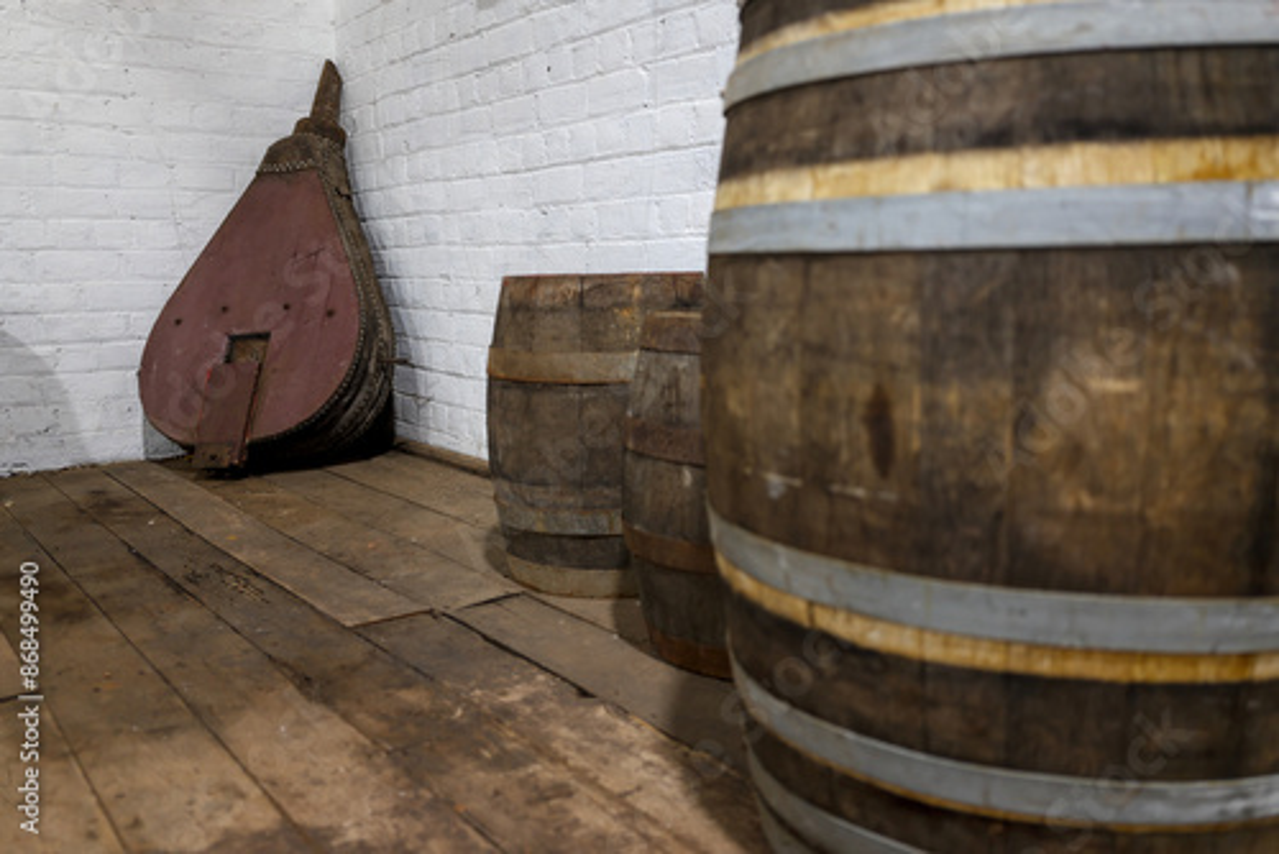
how big is the large wooden barrel at (671, 499) lengthwise
Answer in a sentence.
=> Judging from the image, the large wooden barrel at (671, 499) is about 0.74 m long.
